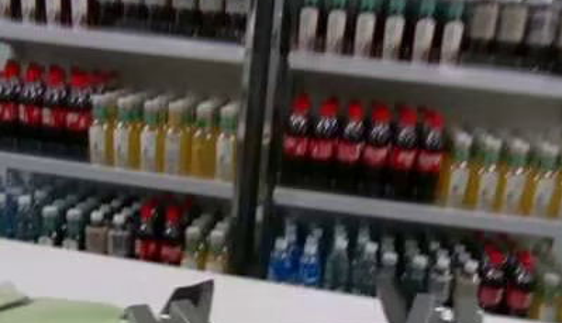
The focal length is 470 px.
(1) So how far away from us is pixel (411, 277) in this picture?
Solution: approx. 1.24 m
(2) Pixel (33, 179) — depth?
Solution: approx. 1.57 m
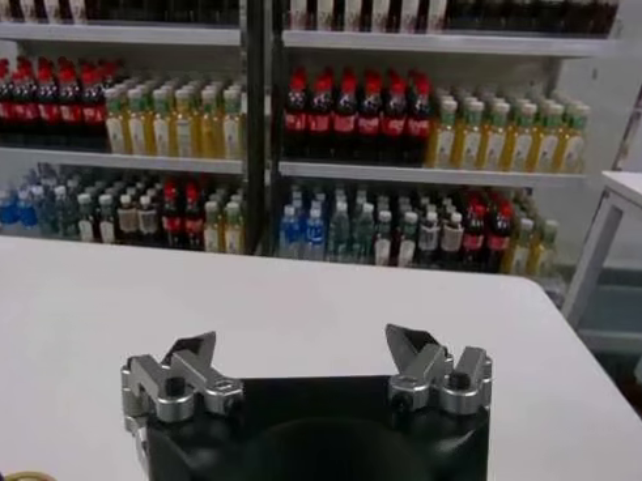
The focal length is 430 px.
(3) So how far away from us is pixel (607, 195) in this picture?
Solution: approx. 1.14 m
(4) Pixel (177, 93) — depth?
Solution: approx. 1.26 m
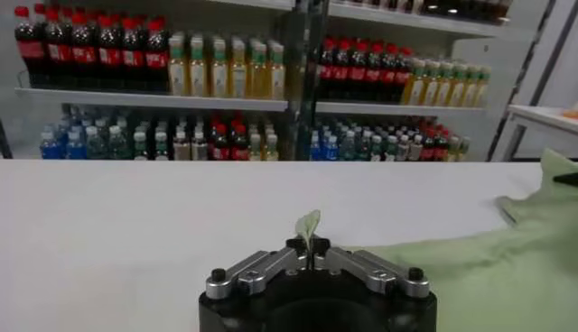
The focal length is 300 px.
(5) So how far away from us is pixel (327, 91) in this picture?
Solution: approx. 1.22 m
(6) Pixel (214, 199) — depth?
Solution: approx. 0.37 m
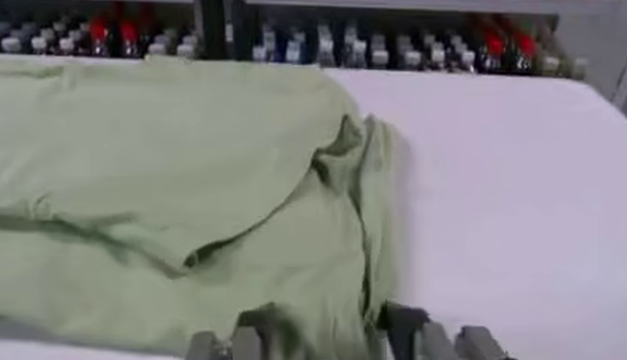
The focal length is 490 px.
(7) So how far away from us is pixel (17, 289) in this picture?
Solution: approx. 0.23 m
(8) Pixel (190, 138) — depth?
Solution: approx. 0.36 m
